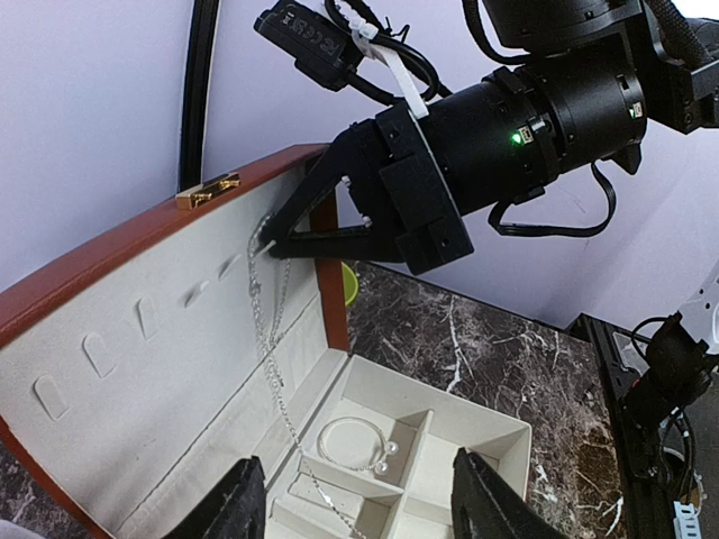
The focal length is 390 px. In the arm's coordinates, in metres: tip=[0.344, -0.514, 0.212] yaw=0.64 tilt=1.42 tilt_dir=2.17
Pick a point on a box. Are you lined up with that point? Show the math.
Box: at (136, 395)
Going straight down, the gripper lands: below the image
Gap right in the image ~ -0.084 m
Gap up in the image ~ 0.038 m
Image right, in the arm's axes = (cos(yaw), sin(yaw)) = (cos(0.64), sin(0.64)) = (0.802, 0.597)
Image up, in the arm's axes = (-sin(yaw), cos(yaw)) = (-0.597, 0.802)
Move = gap right * image right + gap up * image up = -0.084 * (0.802, 0.597) + 0.038 * (-0.597, 0.802) = (-0.090, -0.020) m
New position = tip + move = (0.344, -0.514) + (-0.090, -0.020) = (0.254, -0.534) m
Distance to move = sqrt((-0.090)**2 + (-0.020)**2) = 0.092 m
Lined up (within 0.02 m)? 0.092 >= 0.02, so no
